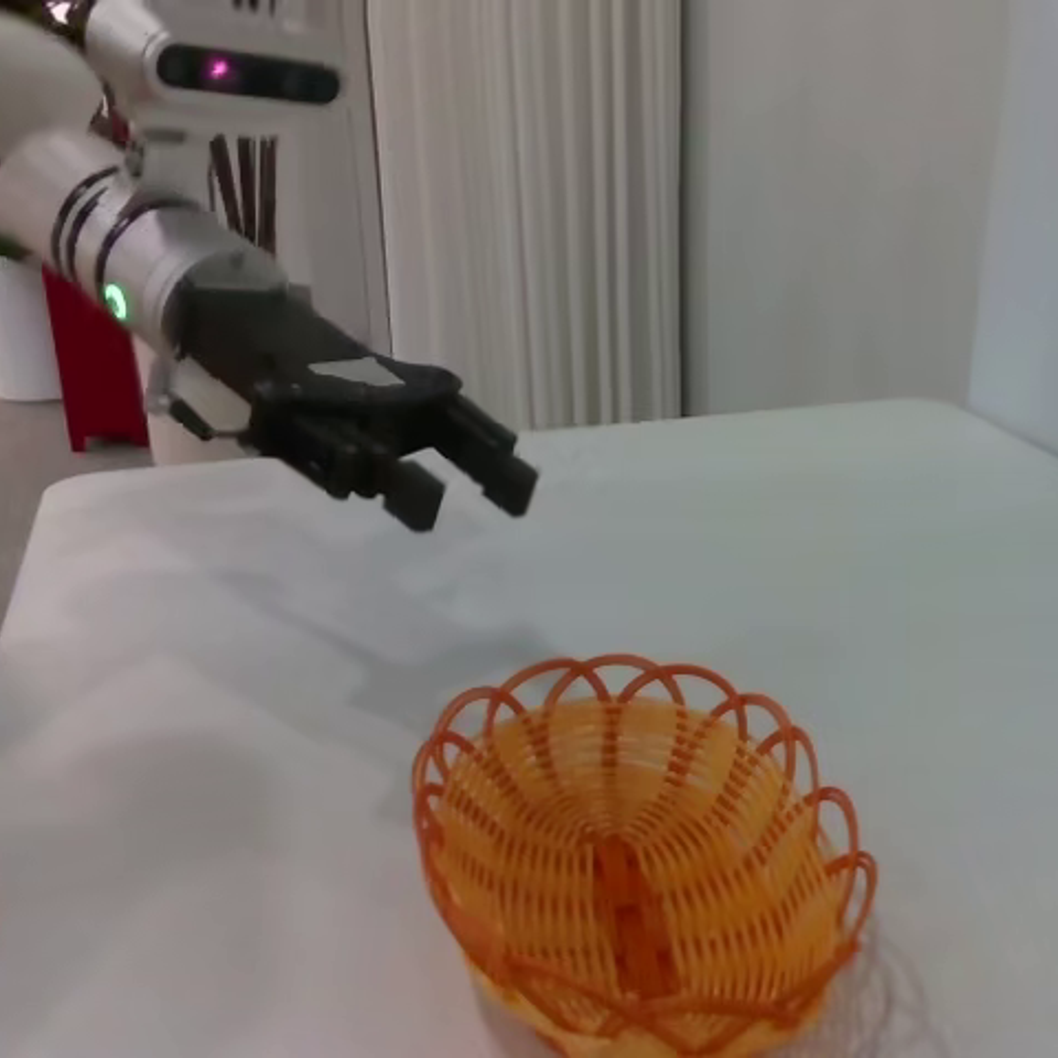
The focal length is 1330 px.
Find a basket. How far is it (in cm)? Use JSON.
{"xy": [635, 847], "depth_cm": 43.4}
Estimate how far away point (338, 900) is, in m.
0.419
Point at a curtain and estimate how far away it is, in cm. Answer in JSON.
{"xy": [525, 199], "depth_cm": 193.3}
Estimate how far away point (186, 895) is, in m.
0.421
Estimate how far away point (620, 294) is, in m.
2.031
